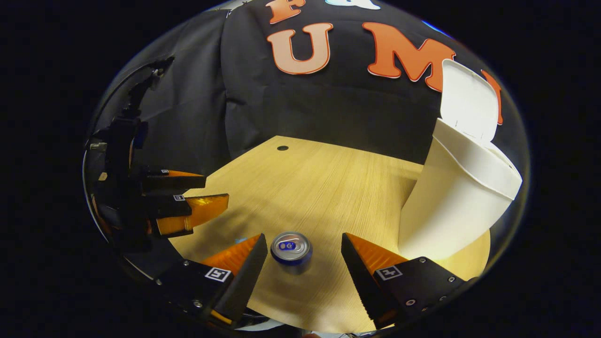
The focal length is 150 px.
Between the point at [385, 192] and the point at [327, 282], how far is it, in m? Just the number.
0.323
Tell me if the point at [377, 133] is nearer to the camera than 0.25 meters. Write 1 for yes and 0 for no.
0
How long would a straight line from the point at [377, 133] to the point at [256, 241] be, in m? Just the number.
0.604
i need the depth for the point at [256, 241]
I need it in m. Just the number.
0.129
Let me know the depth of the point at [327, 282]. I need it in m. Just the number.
0.203
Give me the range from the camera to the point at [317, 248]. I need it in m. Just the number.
0.274
